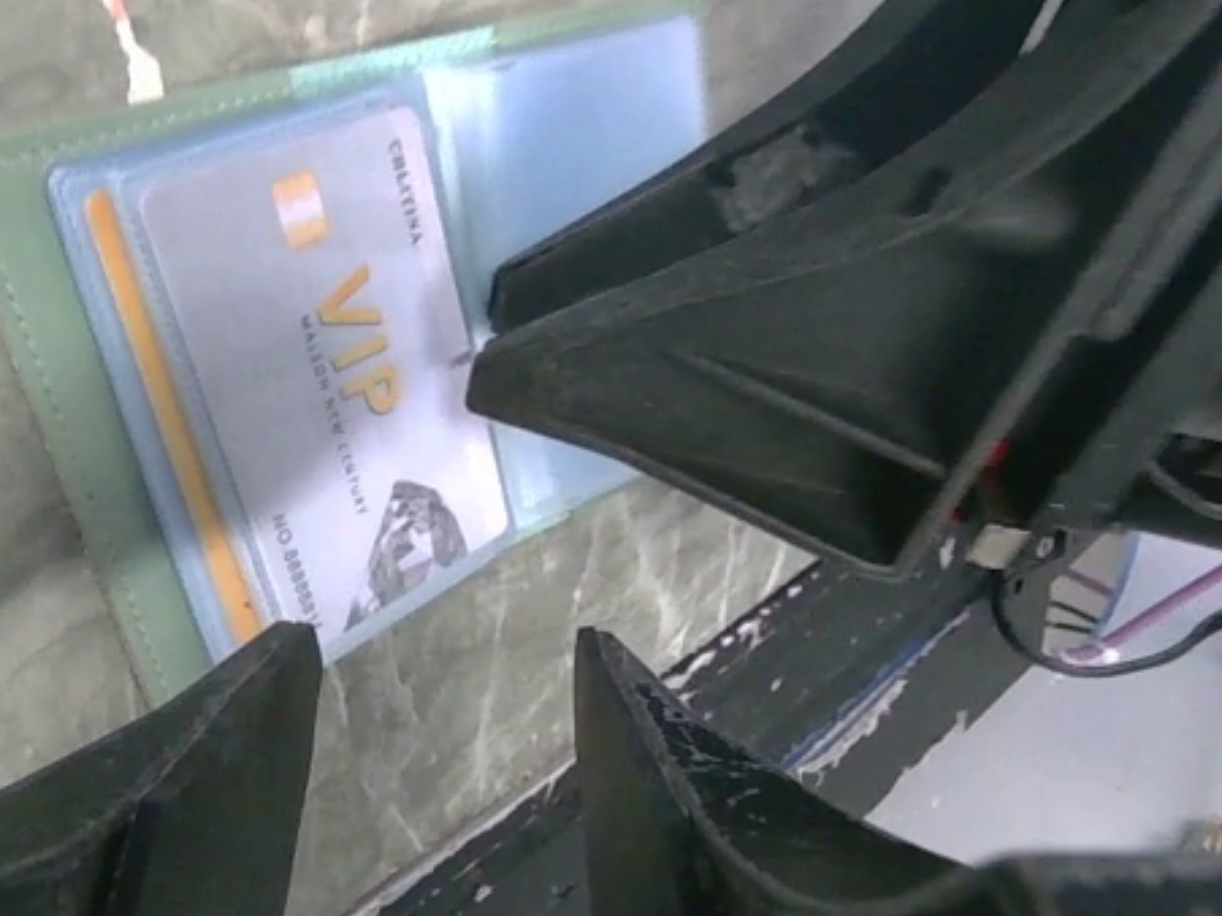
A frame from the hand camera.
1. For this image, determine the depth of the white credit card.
18.8 cm
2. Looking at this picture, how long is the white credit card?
9.1 cm
